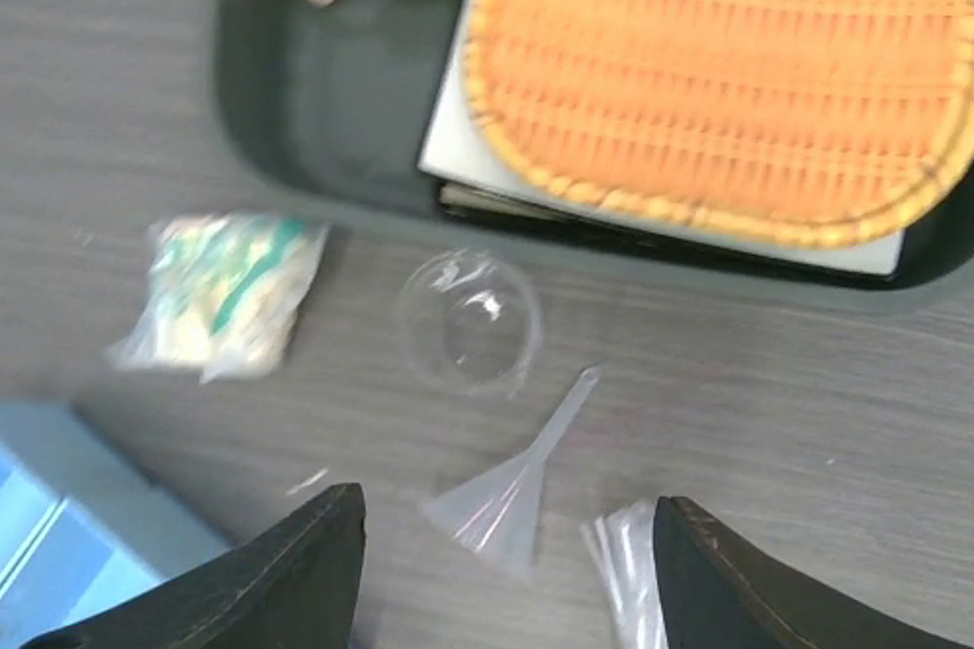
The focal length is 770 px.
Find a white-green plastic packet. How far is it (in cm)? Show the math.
Location: (231, 276)
Edge pixels: (191, 369), (247, 214)
Span in the image = √((247 - 191)² + (369 - 214)²) = 165 px
Real span ≈ 8.0 cm
Distance from the camera = focal length × real span / span in the image = 770 × 8.0 / 165 = 37.3 cm
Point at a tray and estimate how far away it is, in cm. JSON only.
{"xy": [327, 90], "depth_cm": 38.4}
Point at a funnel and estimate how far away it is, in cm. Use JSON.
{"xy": [487, 515], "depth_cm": 37.9}
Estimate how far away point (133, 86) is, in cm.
39.9
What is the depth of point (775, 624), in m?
0.083
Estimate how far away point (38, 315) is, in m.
0.406
